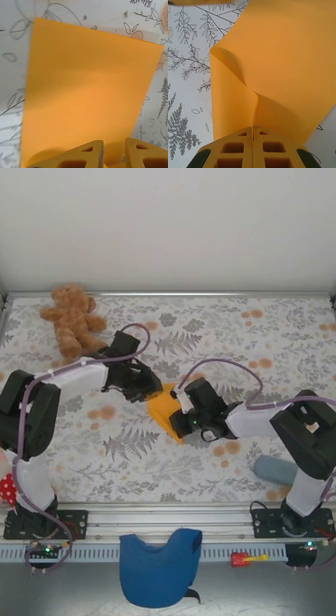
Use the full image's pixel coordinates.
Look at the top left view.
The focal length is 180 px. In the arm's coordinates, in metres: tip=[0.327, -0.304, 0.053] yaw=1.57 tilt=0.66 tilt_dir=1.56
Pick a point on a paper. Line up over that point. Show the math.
Paper: pixel (85, 90)
Spot straight below the gripper: (75, 110)
Error right in the picture: about 0.009 m
Error up in the picture: about 0.013 m
Picture right, in the arm's axes = (cos(yaw), sin(yaw)) = (cos(1.57), sin(1.57)) = (0.001, 1.000)
Picture up, in the arm's axes = (-sin(yaw), cos(yaw)) = (-1.000, 0.001)
Move = error right * picture right + error up * picture up = 0.009 * (0.001, 1.000) + 0.013 * (-1.000, 0.001) = (-0.013, 0.009) m
New position = tip + move = (0.327, -0.304) + (-0.013, 0.009) = (0.314, -0.295) m
Distance to move = sqrt((-0.013)^2 + 0.009^2) = 0.016 m
Lined up already (within 0.02 m)? 0.016 < 0.02, so yes
